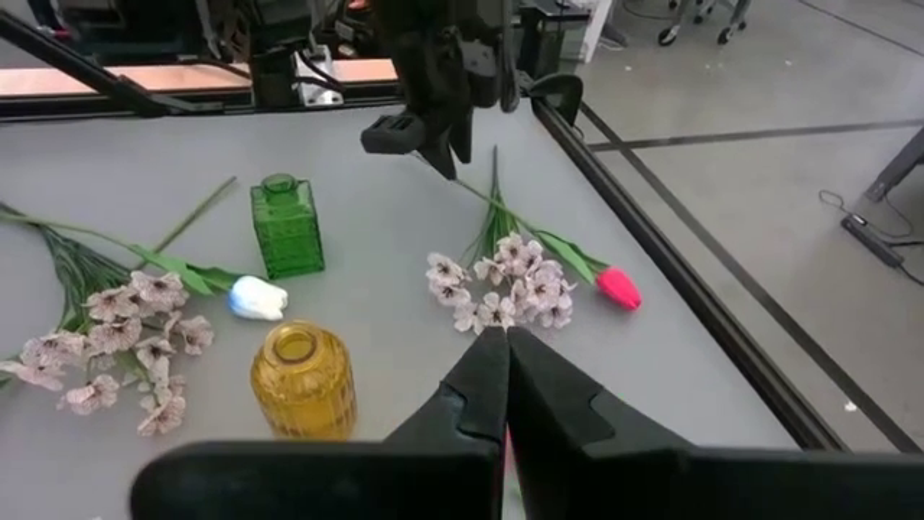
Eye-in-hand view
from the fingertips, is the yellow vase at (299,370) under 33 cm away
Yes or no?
Yes.
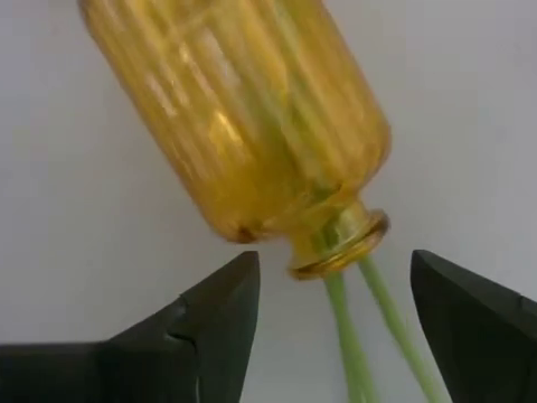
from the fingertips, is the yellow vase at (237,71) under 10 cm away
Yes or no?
Yes.
